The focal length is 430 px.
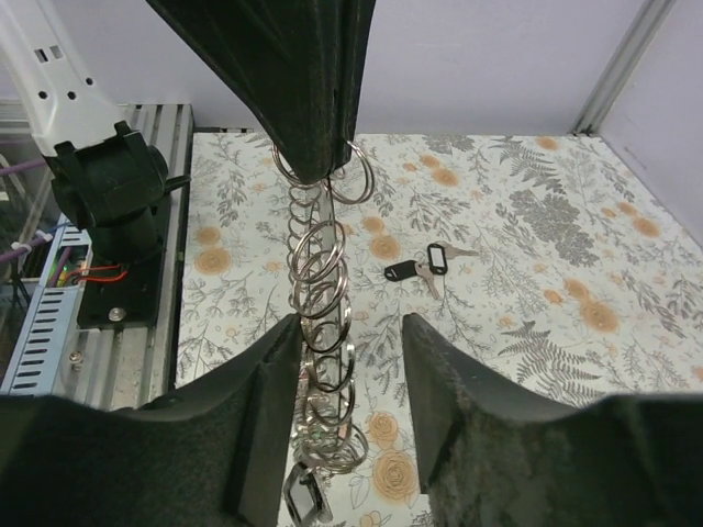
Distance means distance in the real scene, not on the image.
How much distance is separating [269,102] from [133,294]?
0.367 metres

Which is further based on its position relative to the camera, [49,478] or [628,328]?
[628,328]

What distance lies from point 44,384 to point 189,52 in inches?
18.82

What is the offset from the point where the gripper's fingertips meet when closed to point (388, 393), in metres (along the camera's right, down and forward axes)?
(0.032, 0.100, 0.256)

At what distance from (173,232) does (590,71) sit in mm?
738

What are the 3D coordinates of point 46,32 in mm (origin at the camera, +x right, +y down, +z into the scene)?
(-225, -172, 310)

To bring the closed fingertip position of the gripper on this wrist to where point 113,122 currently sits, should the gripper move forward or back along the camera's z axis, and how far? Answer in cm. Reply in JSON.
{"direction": "forward", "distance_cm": 20.6}

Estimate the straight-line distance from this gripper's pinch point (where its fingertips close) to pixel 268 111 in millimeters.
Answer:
73

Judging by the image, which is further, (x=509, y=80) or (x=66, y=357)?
(x=509, y=80)

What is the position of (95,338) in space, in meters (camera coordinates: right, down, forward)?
(-0.244, 0.066, 0.400)

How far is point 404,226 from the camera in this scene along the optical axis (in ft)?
1.825

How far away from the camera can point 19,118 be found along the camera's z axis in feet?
1.947

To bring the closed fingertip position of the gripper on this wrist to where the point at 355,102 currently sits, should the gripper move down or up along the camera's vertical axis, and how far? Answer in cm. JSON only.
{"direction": "up", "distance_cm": 6.8}

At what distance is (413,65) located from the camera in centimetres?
68.3

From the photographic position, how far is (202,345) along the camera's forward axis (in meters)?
0.412

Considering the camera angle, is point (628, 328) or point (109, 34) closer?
point (628, 328)

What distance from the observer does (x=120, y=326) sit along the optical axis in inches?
16.12

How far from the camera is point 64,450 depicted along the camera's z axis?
0.105ft

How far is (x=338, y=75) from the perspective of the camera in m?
0.118

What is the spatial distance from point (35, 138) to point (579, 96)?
83.1 cm

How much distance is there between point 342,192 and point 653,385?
0.424 meters

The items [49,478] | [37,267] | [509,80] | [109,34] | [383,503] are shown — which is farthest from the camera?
[509,80]

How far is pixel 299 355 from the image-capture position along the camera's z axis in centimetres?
12.8

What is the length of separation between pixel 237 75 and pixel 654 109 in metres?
0.805

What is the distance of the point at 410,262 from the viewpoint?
51.4 cm

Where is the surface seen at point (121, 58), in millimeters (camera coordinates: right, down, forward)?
(-332, -298, 603)

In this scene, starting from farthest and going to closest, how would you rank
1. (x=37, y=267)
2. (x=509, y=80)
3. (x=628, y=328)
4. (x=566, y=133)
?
(x=566, y=133), (x=509, y=80), (x=628, y=328), (x=37, y=267)
